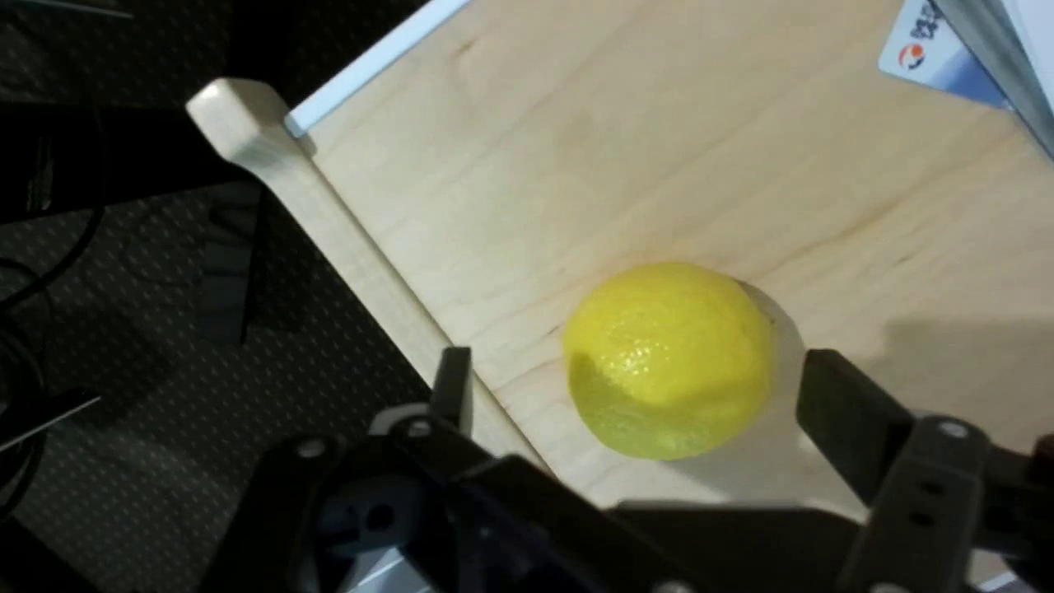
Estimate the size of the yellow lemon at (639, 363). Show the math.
Actual span: about 6.9 cm
Opposite edges: (568, 374), (771, 345)
Apparent span = sqrt((771 - 568)^2 + (374 - 345)^2) = 205 px
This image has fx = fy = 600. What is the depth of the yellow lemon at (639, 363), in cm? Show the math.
Distance from the camera = focal length * actual span / apparent span = 600 * 6.9 / 205 = 20.2 cm
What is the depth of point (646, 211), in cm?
23.3
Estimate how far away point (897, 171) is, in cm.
22.8
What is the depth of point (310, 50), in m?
0.831
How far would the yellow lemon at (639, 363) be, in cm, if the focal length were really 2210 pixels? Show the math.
Distance from the camera = focal length * actual span / apparent span = 2210 * 6.9 / 205 = 74.4 cm
